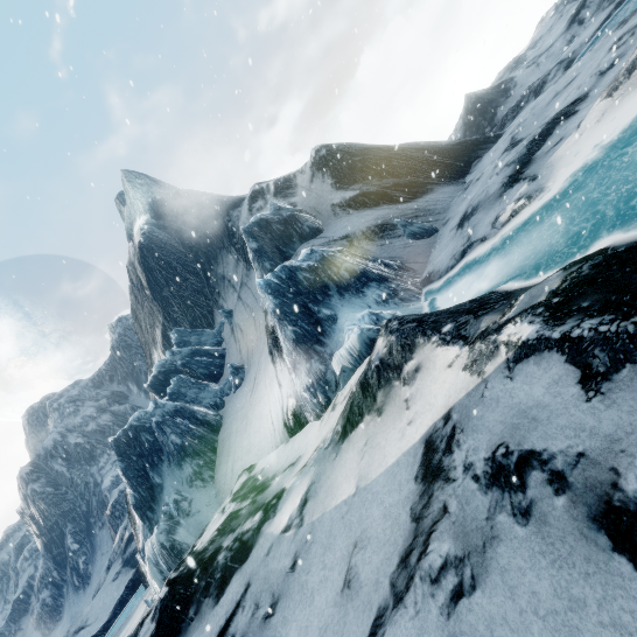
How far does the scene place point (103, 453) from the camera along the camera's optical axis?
191 ft

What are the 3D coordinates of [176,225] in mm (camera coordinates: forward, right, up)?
(43538, -16586, 10903)

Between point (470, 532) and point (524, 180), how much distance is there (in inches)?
481

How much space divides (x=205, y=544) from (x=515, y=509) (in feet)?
36.4

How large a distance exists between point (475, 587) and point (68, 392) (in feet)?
294

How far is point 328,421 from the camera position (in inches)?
471

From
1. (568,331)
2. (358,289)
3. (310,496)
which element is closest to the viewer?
(568,331)

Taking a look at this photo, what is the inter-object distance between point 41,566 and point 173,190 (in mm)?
56459

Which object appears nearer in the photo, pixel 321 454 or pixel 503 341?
pixel 503 341

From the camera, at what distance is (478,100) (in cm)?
3467

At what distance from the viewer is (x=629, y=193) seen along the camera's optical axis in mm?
7202

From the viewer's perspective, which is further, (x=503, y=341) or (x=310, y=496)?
(x=310, y=496)

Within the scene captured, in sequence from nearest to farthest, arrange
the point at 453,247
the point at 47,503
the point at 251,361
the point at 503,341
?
the point at 503,341, the point at 453,247, the point at 251,361, the point at 47,503

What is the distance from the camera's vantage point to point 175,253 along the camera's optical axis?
135 ft

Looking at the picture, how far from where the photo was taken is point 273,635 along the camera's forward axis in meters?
6.45

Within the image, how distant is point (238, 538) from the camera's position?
10234 mm

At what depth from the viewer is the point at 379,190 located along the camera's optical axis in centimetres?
2439

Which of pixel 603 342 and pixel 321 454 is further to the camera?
pixel 321 454

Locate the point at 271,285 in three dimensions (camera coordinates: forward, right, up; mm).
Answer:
(18750, -2379, 1696)

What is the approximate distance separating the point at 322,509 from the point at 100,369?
82.7 metres

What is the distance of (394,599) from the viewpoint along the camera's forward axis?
4256 millimetres

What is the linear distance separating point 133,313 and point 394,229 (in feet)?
121

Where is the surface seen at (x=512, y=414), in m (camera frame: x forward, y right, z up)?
(4.15, 2.16, -1.06)
